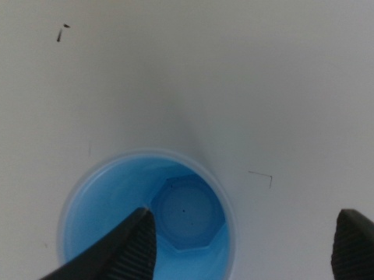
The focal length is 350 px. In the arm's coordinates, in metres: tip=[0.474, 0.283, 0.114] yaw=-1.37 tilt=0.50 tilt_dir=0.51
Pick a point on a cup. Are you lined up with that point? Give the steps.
Cup: pixel (185, 210)
Where the gripper would land: (262, 210)
Error right in the image ≈ -0.046 m
Error up in the image ≈ 0.000 m
Image right, in the arm's axes = (cos(yaw), sin(yaw)) = (cos(-1.37), sin(-1.37)) = (0.199, -0.980)
Image up, in the arm's axes = (-sin(yaw), cos(yaw)) = (0.980, 0.199)
Move = error right × image right + error up × image up = -0.046 × (0.199, -0.980) + 0.000 × (0.980, 0.199) = (-0.009, 0.045) m
Target = tip + move = (0.474, 0.283) + (-0.009, 0.045) = (0.465, 0.328) m
Length of the move = √((-0.009)² + 0.045²) = 0.046 m
Lined up (within 0.02 m)? 0.046 ≥ 0.02, so no
